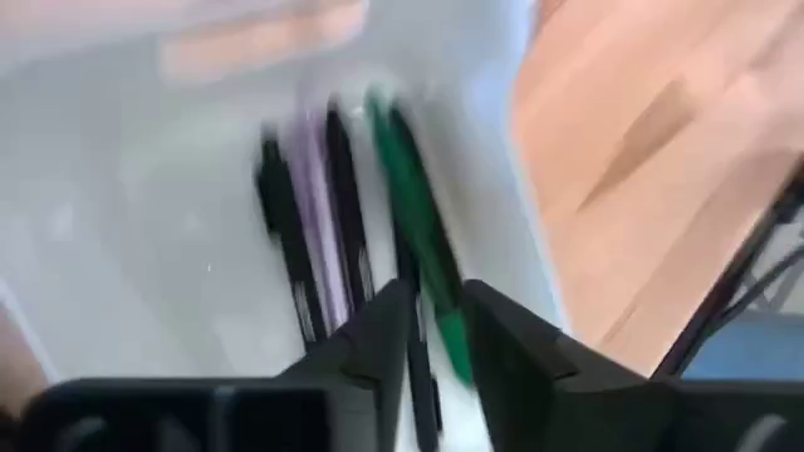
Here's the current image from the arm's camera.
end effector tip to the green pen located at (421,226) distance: 78 mm
